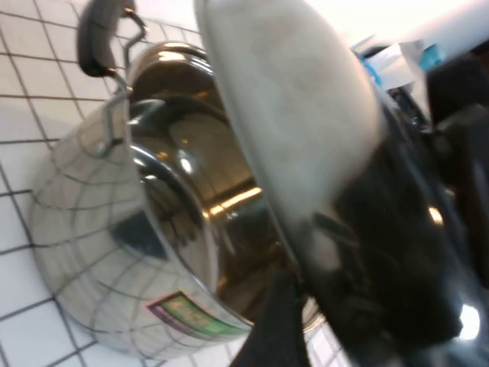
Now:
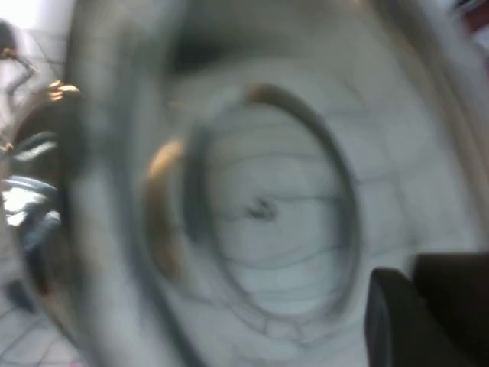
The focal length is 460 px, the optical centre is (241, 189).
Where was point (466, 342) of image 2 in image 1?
on the gripper
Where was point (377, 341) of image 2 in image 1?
on the gripper
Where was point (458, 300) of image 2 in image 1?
on the gripper
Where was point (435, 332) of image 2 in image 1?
on the gripper
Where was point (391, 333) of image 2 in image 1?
on the gripper
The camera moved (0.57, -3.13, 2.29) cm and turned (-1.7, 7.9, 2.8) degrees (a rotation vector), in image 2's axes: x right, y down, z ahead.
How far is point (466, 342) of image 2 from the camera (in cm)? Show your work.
Match in image 1: it moves with the camera, so can't triangulate
Estimated depth ≈ 9.8 cm
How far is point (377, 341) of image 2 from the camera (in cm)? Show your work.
Match in image 1: it moves with the camera, so can't triangulate
Estimated depth ≈ 10.2 cm
